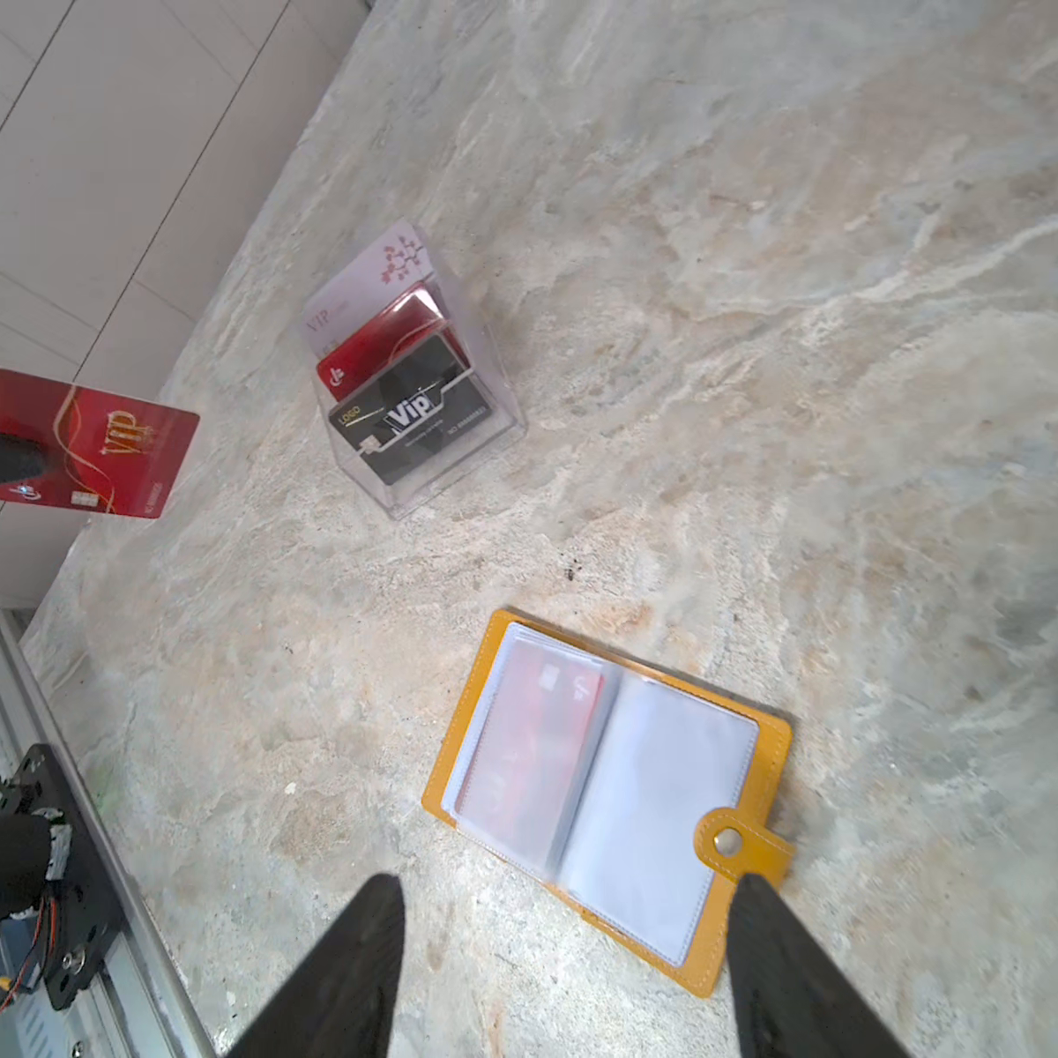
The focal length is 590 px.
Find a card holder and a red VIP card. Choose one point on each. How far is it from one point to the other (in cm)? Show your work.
Card holder: at (763, 733), depth ~ 24.3 cm
Red VIP card: at (104, 448), depth ~ 21.5 cm
Difference across the image ~ 26.9 cm
Depth difference = 24.3 - 21.5 = 2.8 cm
Total distance = sqrt(difference across the image**2 + depth difference**2) = sqrt(26.9**2 + 2.8**2) = 27.0 cm
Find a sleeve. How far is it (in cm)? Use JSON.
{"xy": [507, 805], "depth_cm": 28.1}
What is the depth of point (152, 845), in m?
0.41
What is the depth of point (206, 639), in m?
0.45
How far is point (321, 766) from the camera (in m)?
0.36
